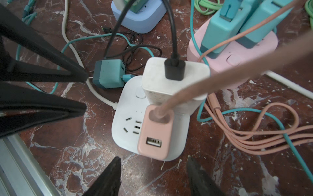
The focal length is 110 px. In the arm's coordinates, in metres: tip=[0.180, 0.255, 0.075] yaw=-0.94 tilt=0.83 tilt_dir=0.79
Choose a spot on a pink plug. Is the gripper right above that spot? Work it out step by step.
Pink plug: pixel (156, 135)
Where the gripper would land: (151, 161)
Gap right in the picture ≈ 0.006 m
Gap up in the picture ≈ 0.019 m
Picture right, in the arm's axes = (cos(yaw), sin(yaw)) = (cos(-0.94), sin(-0.94)) = (0.590, -0.808)
Picture up, in the arm's axes = (-sin(yaw), cos(yaw)) = (0.808, 0.590)
Move = gap right * picture right + gap up * picture up = 0.006 * (0.590, -0.808) + 0.019 * (0.808, 0.590) = (0.019, 0.006) m
Goal = tip + move = (0.180, 0.255) + (0.019, 0.006) = (0.199, 0.261) m
Length of the move = sqrt(0.019^2 + 0.006^2) = 0.01992 m
Lined up (within 0.02 m)? 0.01992 < 0.02, so yes
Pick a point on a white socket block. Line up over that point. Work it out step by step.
White socket block: pixel (129, 135)
Where the gripper would land: (151, 161)
Gap right in the picture ≈ -0.035 m
Gap up in the picture ≈ 0.022 m
Picture right, in the arm's axes = (cos(yaw), sin(yaw)) = (cos(-0.94), sin(-0.94)) = (0.590, -0.808)
Picture up, in the arm's axes = (-sin(yaw), cos(yaw)) = (0.808, 0.590)
Move = gap right * picture right + gap up * picture up = -0.035 * (0.590, -0.808) + 0.022 * (0.808, 0.590) = (-0.003, 0.041) m
Goal = tip + move = (0.180, 0.255) + (-0.003, 0.041) = (0.177, 0.296) m
Length of the move = sqrt((-0.003)^2 + 0.041^2) = 0.041 m
Already lined up (within 0.02 m)? 0.041 >= 0.02, so no
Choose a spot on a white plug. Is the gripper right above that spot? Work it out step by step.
White plug: pixel (157, 85)
Where the gripper would land: (151, 161)
Gap right in the picture ≈ 0.009 m
Gap up in the picture ≈ 0.057 m
Picture right, in the arm's axes = (cos(yaw), sin(yaw)) = (cos(-0.94), sin(-0.94)) = (0.590, -0.808)
Picture up, in the arm's axes = (-sin(yaw), cos(yaw)) = (0.808, 0.590)
Move = gap right * picture right + gap up * picture up = 0.009 * (0.590, -0.808) + 0.057 * (0.808, 0.590) = (0.051, 0.026) m
Goal = tip + move = (0.180, 0.255) + (0.051, 0.026) = (0.231, 0.281) m
Length of the move = sqrt(0.051^2 + 0.026^2) = 0.057 m
Lined up (within 0.02 m)? 0.057 >= 0.02, so no
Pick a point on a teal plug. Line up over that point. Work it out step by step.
Teal plug: pixel (108, 74)
Where the gripper would land: (151, 161)
Gap right in the picture ≈ -0.075 m
Gap up in the picture ≈ 0.109 m
Picture right, in the arm's axes = (cos(yaw), sin(yaw)) = (cos(-0.94), sin(-0.94)) = (0.590, -0.808)
Picture up, in the arm's axes = (-sin(yaw), cos(yaw)) = (0.808, 0.590)
Move = gap right * picture right + gap up * picture up = -0.075 * (0.590, -0.808) + 0.109 * (0.808, 0.590) = (0.044, 0.125) m
Goal = tip + move = (0.180, 0.255) + (0.044, 0.125) = (0.224, 0.380) m
Length of the move = sqrt(0.044^2 + 0.125^2) = 0.133 m
Already lined up (within 0.02 m)? 0.133 >= 0.02, so no
